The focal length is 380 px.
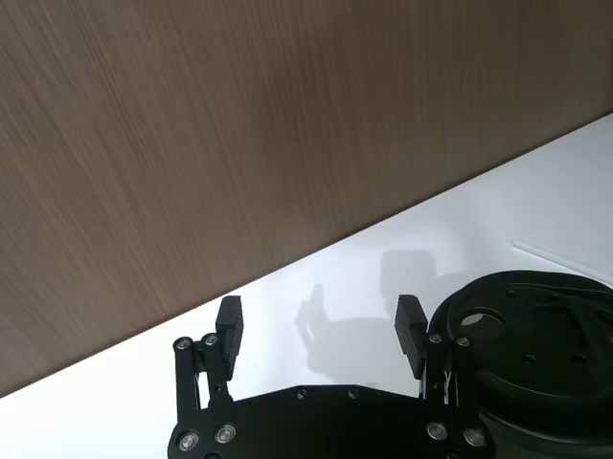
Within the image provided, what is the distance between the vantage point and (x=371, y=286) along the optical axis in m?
0.358

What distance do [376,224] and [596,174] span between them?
271mm

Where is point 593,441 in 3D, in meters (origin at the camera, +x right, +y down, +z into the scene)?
(0.108, 0.079, 0.141)

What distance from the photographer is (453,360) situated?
0.144 m

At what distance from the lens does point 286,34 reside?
33.4 cm

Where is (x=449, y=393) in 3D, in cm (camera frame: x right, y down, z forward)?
(5.3, 5.9, 13.7)

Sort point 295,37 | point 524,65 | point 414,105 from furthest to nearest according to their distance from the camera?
point 524,65 → point 414,105 → point 295,37

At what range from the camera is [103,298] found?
0.347 metres

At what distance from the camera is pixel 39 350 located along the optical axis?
0.338 meters

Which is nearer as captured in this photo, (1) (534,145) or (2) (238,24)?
(2) (238,24)

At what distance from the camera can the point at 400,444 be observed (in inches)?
4.14

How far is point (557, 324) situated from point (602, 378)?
0.025 meters

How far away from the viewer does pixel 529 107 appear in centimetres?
50.8

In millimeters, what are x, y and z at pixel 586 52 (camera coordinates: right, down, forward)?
(390, -249, 517)

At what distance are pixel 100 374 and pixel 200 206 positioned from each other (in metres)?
0.176

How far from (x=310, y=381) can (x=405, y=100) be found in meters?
0.310

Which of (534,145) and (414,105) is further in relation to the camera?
(534,145)

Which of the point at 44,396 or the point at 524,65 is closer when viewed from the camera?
the point at 44,396

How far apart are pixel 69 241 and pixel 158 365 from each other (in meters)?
0.131

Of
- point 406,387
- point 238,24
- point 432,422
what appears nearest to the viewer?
point 432,422

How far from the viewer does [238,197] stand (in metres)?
0.371

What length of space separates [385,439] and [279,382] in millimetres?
193

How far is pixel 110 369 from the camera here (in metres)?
0.338
